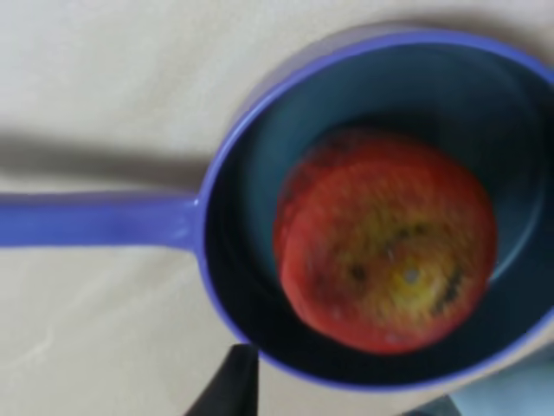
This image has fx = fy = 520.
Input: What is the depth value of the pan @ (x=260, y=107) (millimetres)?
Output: 156 mm
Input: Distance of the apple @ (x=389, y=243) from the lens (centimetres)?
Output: 14.9 cm
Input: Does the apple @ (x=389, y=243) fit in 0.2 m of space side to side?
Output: yep
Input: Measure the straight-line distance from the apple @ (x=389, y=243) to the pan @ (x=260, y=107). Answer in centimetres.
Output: 5.5 cm
